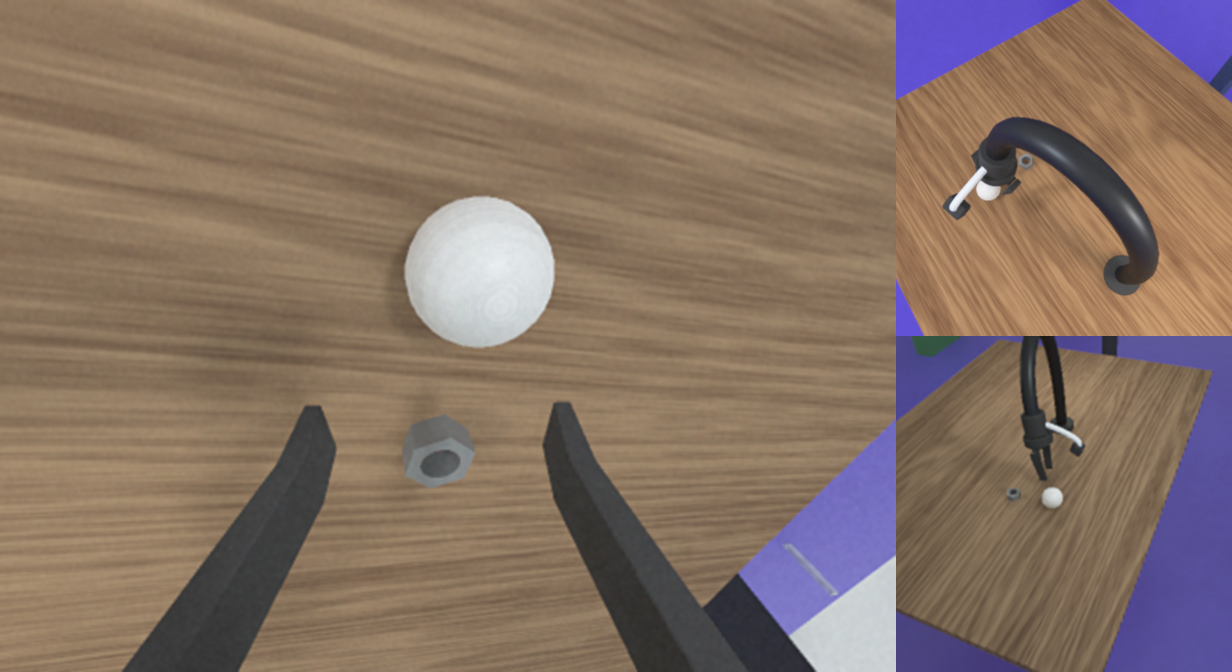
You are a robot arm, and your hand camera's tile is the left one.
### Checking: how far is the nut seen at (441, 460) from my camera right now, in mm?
250mm

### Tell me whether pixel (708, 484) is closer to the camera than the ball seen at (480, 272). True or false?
False

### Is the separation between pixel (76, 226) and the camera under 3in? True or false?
False

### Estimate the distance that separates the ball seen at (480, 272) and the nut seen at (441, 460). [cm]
15.8cm

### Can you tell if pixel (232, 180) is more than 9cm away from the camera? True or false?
True

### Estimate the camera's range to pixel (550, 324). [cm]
22.1cm

